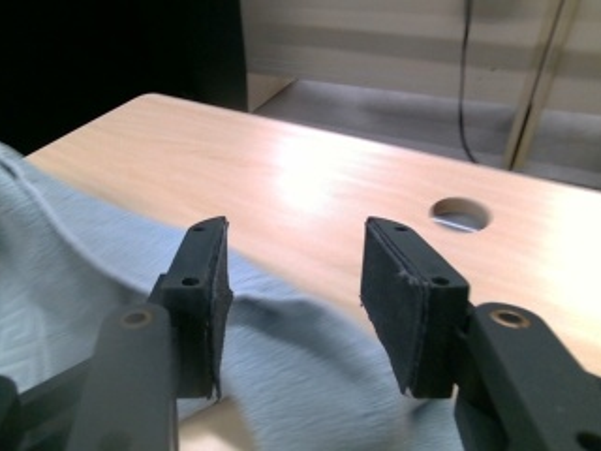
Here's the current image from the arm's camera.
(1) Camera distance of the towel near (32, 282), in cm?
Solution: 29.5
(2) Which of the spot at pixel (350, 96) and the spot at pixel (536, 185) is at the greater distance from the camera?
Solution: spot at pixel (350, 96)
(3) What's the straight distance from the towel near (32, 282) over to the spot at pixel (483, 258), in cm?
Solution: 35.6
(4) Need depth of the spot at pixel (517, 222) from the camera. Report lengths in cm.
Solution: 37.2
